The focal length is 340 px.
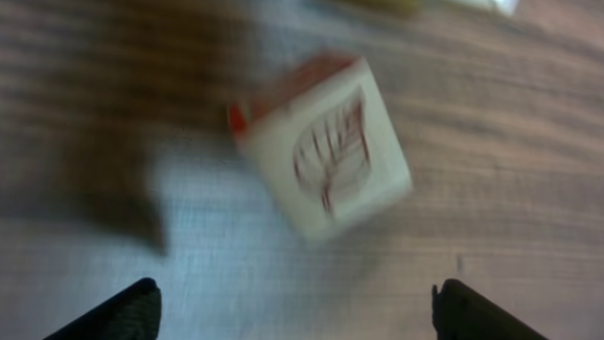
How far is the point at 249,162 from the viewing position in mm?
97

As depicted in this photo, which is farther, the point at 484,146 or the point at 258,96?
the point at 484,146

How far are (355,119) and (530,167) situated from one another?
0.093 meters

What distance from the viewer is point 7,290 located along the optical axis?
9.4 cm

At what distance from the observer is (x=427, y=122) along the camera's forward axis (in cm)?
10.7

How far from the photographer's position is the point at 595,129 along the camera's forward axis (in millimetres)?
125

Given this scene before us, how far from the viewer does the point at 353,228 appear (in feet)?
0.380

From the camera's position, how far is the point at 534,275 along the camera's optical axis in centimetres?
15.1

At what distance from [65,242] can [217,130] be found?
0.054 m

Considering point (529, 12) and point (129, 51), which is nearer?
point (129, 51)

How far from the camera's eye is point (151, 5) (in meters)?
0.077

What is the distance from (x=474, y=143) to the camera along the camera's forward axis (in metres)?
0.114

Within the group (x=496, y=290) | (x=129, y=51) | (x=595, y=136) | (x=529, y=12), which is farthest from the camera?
(x=496, y=290)

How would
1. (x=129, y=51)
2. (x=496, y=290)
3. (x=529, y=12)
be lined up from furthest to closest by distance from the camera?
1. (x=496, y=290)
2. (x=529, y=12)
3. (x=129, y=51)

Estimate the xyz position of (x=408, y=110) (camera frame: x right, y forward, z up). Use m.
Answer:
(0.032, 0.103, 0.018)

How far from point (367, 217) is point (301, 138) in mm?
59

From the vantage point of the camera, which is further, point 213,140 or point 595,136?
point 595,136

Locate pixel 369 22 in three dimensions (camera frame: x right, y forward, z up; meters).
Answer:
(0.018, 0.090, 0.039)

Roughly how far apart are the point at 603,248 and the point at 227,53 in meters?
0.182

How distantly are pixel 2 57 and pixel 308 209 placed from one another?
0.076 meters

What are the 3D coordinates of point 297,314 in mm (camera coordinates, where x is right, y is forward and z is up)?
(-2, 125, -54)

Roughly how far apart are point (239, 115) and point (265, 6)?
28 mm

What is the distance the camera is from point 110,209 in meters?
0.093
